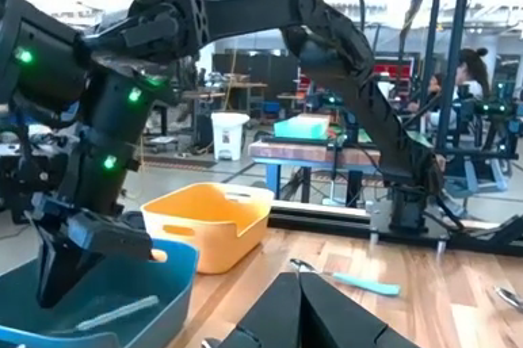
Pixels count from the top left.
The light-handled utensil at (117, 313) right of jaws? Yes or no? -> no
The spot occupied by the light-handled utensil at (117, 313) is where the teal bowl at (75, 325) needs to end up; what move in the camera's left/right, up/down and forward/back directions gets it there? Answer in meters. -> right: 0.038 m / up: 0.009 m / forward: 0.016 m
